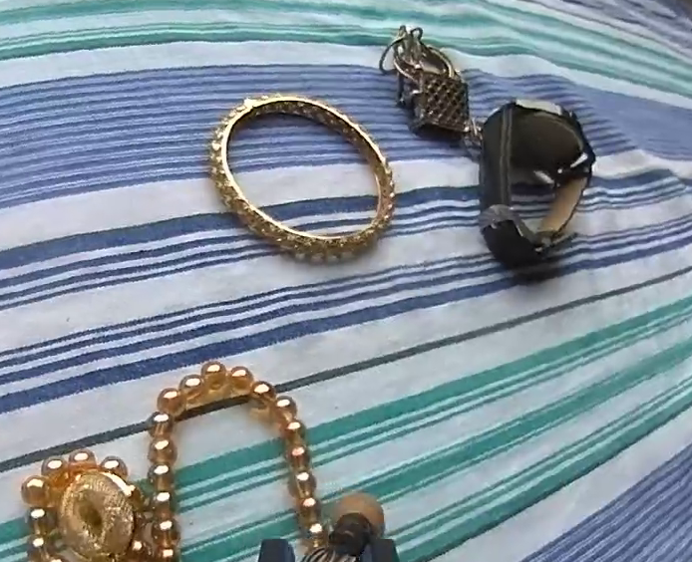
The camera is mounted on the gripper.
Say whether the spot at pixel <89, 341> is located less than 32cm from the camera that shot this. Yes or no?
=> yes
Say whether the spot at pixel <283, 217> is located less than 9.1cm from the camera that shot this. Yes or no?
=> no
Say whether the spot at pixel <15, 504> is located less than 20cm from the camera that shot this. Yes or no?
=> yes
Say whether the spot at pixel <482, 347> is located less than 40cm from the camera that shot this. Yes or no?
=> yes
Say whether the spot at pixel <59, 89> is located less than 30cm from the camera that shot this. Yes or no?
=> yes
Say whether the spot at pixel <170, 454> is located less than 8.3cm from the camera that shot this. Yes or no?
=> no
